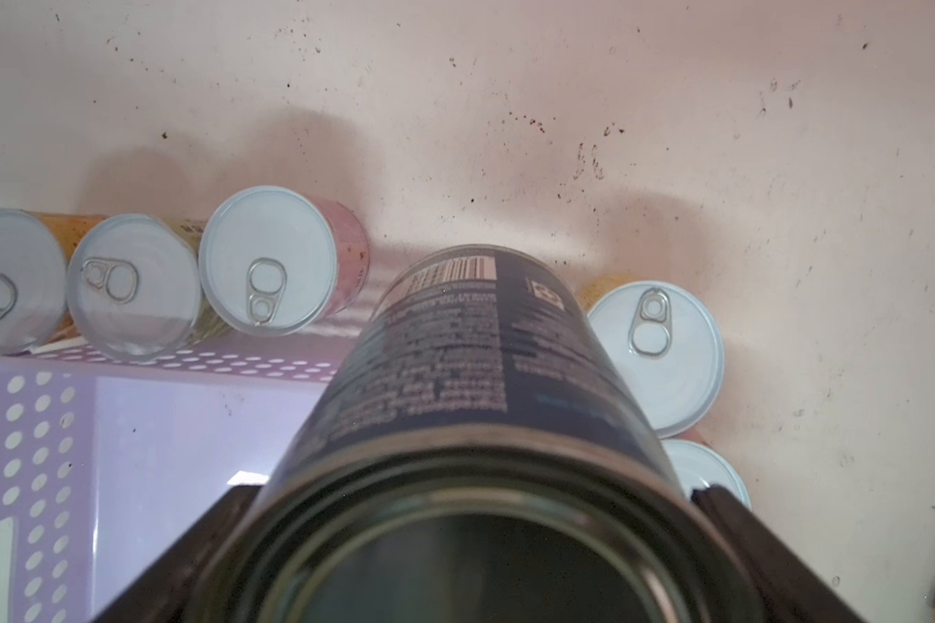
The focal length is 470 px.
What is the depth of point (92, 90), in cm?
31.5
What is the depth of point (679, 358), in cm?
23.8
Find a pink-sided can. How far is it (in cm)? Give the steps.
Location: (284, 251)
Endpoints: (264, 335), (301, 194)
Size in pixels = √((301 − 264)² + (335 − 194)²) = 146 px
Real size ≈ 7.3 cm
Distance from the camera = focal length × real size / size in pixels = 470 × 7.3 / 146 = 23.5 cm
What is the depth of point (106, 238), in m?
0.254
